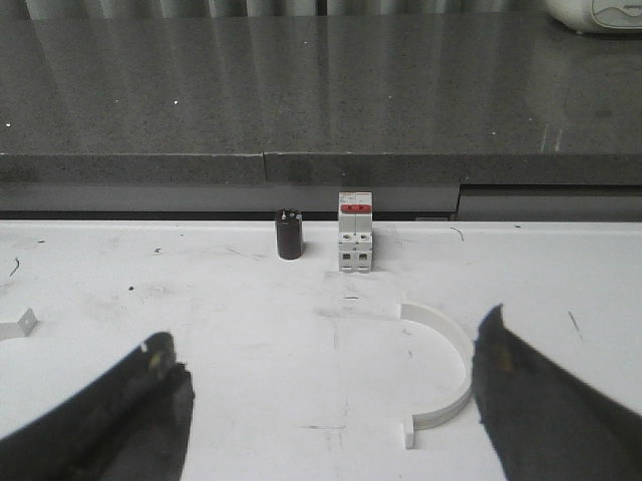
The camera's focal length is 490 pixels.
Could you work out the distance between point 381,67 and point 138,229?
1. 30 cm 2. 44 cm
2.
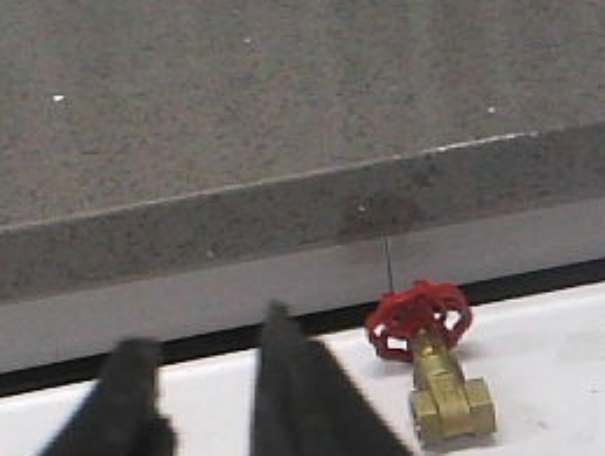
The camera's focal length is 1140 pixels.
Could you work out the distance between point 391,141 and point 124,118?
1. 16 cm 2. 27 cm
1.
